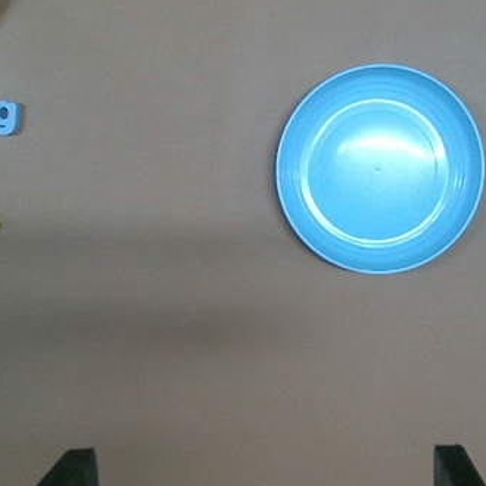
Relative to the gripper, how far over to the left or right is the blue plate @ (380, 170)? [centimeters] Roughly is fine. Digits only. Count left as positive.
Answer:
-9
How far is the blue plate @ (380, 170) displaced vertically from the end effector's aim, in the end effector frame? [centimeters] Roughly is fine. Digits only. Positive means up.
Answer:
+9
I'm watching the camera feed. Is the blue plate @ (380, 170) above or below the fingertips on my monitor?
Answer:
above
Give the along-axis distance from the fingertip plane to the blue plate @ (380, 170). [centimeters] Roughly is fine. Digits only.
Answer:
41
